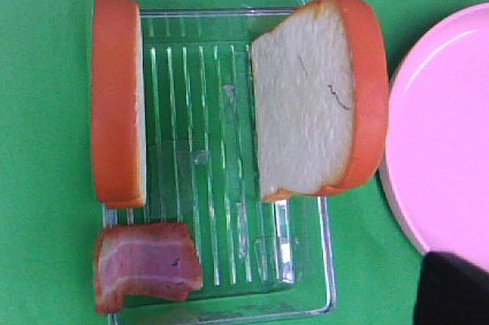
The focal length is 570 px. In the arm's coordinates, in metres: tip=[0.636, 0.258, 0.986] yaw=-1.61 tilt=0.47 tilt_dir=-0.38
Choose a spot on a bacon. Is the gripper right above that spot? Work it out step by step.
Bacon: at (142, 260)
Spot straight below the gripper: (114, 223)
Error right in the image ≈ 0.018 m
Error up in the image ≈ -0.023 m
Image right, in the arm's axes = (cos(yaw), sin(yaw)) = (cos(-1.61), sin(-1.61)) = (-0.039, -0.999)
Image up, in the arm's axes = (-sin(yaw), cos(yaw)) = (0.999, -0.039)
Move = error right · image right + error up · image up = 0.018 · (-0.039, -0.999) + (-0.023) · (0.999, -0.039) = (-0.024, -0.017) m
New position = tip + move = (0.636, 0.258) + (-0.024, -0.017) = (0.612, 0.241) m
Length of the move = √((-0.024)² + (-0.017)²) = 0.029 m
Lined up (within 0.02 m)? 0.029 ≥ 0.02, so no
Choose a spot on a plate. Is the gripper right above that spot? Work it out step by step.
Plate: at (470, 168)
Spot straight below the gripper: (114, 223)
Error right in the image ≈ 0.251 m
Error up in the image ≈ 0.042 m
Image right, in the arm's axes = (cos(yaw), sin(yaw)) = (cos(-1.61), sin(-1.61)) = (-0.039, -0.999)
Image up, in the arm's axes = (-sin(yaw), cos(yaw)) = (0.999, -0.039)
Move = error right · image right + error up · image up = 0.251 · (-0.039, -0.999) + 0.042 · (0.999, -0.039) = (0.032, -0.252) m
New position = tip + move = (0.636, 0.258) + (0.032, -0.252) = (0.668, 0.006) m
Length of the move = √(0.032² + (-0.252)²) = 0.254 m
Lined up (within 0.02 m)? 0.254 ≥ 0.02, so no
